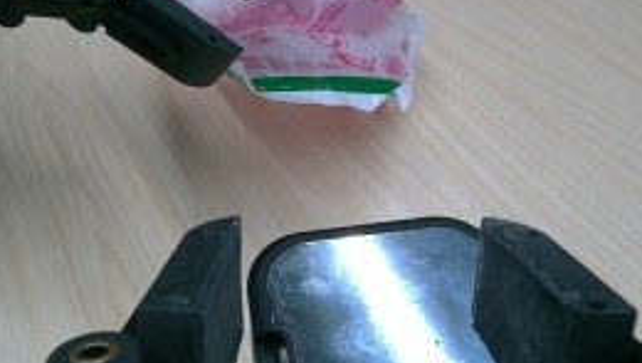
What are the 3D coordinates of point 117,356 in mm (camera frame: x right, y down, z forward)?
(-25, 22, 65)

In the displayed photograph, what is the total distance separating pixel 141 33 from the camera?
0.173 m

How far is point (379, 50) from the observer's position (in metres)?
0.286

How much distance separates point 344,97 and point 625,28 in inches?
11.30

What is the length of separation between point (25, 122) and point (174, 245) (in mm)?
125

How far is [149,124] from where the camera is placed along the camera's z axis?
1.010ft

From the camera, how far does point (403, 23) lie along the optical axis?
279 mm

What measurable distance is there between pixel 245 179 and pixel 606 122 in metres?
0.225

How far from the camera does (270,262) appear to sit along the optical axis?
153mm

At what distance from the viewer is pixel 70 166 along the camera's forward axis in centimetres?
28.2

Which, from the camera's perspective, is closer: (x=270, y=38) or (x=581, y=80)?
(x=270, y=38)

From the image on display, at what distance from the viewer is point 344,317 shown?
0.462ft

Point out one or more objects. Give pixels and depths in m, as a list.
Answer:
- lidded container (386, 361): 0.132 m

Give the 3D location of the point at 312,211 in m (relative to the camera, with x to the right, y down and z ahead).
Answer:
(-0.004, 0.015, 0.273)

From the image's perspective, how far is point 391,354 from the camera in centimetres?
13.4

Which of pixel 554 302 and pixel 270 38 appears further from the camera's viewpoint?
pixel 270 38

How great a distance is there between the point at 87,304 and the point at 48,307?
0.017m

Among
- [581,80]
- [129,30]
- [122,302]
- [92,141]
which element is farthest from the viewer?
[581,80]
